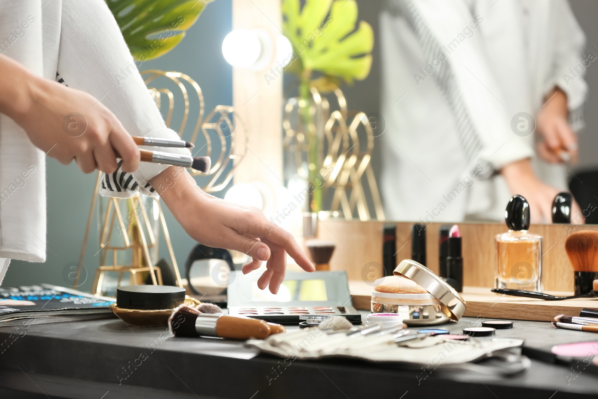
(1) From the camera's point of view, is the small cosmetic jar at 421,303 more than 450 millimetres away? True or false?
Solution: true
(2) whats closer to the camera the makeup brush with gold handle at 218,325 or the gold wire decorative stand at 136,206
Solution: makeup brush with gold handle
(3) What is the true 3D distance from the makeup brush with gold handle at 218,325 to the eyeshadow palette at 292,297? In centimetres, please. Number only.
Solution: 22.2
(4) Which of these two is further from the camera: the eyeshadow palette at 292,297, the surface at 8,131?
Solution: eyeshadow palette at 292,297
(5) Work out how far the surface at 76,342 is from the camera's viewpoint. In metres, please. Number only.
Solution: 0.890
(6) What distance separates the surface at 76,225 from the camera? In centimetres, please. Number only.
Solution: 148.8
